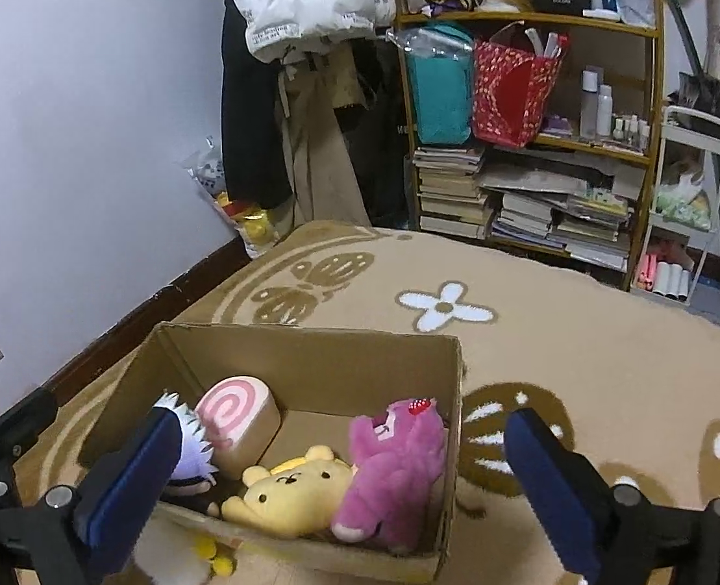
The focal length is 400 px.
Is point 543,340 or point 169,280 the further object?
point 169,280

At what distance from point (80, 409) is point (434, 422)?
1.379ft

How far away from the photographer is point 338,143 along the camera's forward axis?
109.1cm

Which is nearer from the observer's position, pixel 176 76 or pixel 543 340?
pixel 543 340

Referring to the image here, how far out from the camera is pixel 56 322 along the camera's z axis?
93.1cm

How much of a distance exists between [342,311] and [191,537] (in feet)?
0.97

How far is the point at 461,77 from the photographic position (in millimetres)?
857

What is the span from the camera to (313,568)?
0.24m

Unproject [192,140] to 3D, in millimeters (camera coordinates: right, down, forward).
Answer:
(-529, -487, 1132)

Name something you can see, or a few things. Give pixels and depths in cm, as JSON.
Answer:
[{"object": "pink plush bear", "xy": [390, 474], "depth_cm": 23.8}]

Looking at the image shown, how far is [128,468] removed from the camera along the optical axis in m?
0.07

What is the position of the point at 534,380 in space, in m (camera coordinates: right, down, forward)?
(0.165, 0.082, 0.346)

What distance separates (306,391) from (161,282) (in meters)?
1.08

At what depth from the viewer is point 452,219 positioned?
45.79 inches

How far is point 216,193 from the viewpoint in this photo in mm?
1133

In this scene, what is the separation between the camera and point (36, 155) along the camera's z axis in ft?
2.49

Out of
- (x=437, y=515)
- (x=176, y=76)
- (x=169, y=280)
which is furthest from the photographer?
(x=169, y=280)

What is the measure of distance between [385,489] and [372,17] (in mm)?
896
